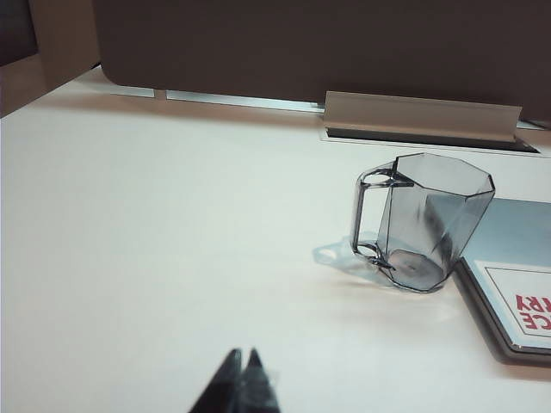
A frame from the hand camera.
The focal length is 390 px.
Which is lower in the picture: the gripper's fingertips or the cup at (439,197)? the gripper's fingertips
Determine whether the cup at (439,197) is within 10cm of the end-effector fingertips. no
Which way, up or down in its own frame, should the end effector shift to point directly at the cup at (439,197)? down
